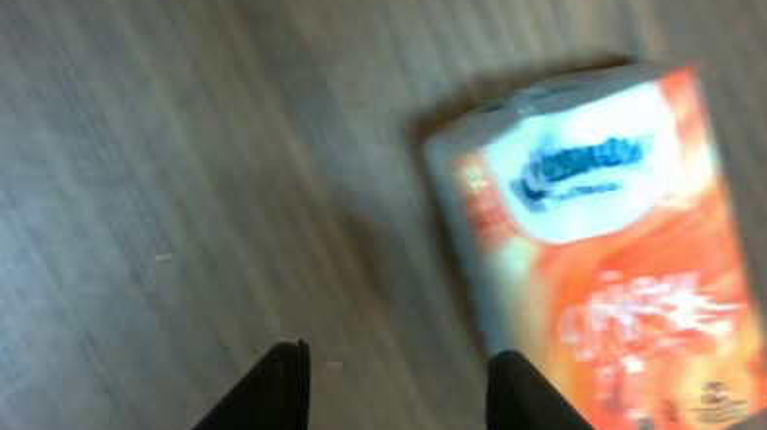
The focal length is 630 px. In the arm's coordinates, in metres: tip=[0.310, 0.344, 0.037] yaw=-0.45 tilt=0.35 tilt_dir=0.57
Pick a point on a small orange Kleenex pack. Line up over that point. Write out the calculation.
Small orange Kleenex pack: pixel (575, 170)
Spot straight below the gripper: (362, 284)
Error right in the image ≈ 0.034 m
Error up in the image ≈ 0.028 m
Image right, in the arm's axes = (cos(yaw), sin(yaw)) = (cos(-0.45), sin(-0.45)) = (0.900, -0.435)
Image up, in the arm's axes = (-sin(yaw), cos(yaw)) = (0.435, 0.900)
Move = error right × image right + error up × image up = 0.034 × (0.900, -0.435) + 0.028 × (0.435, 0.900) = (0.043, 0.010) m
New position = tip + move = (0.310, 0.344) + (0.043, 0.010) = (0.353, 0.354) m
Distance to move = √(0.043² + 0.010²) = 0.044 m
Lined up before the move (within 0.02 m)? 0.044 ≥ 0.02, so no
